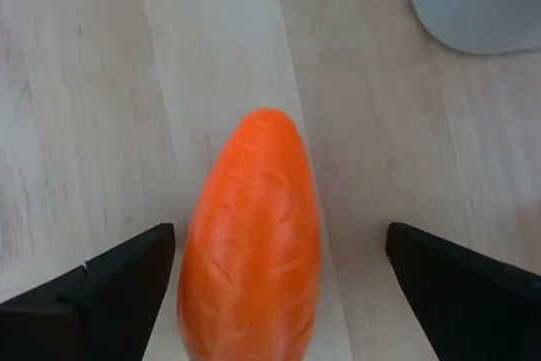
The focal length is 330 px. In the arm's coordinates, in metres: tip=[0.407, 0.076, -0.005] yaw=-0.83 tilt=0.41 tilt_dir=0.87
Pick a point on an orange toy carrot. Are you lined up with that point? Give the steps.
Orange toy carrot: pixel (248, 284)
Going straight down, the gripper lands at: (285, 240)
Gap right in the picture: about -0.010 m
Gap up in the picture: about -0.008 m
Picture right, in the arm's axes = (cos(yaw), sin(yaw)) = (cos(-0.83), sin(-0.83)) = (0.675, -0.738)
Picture up, in the arm's axes = (-sin(yaw), cos(yaw)) = (0.738, 0.675)
Move = gap right * picture right + gap up * picture up = -0.010 * (0.675, -0.738) + (-0.008) * (0.738, 0.675) = (-0.013, 0.002) m
New position = tip + move = (0.407, 0.076) + (-0.013, 0.002) = (0.394, 0.078) m
Length of the move = sqrt((-0.013)^2 + 0.002^2) = 0.013 m
Lined up (within 0.02 m)? 0.013 < 0.02, so yes
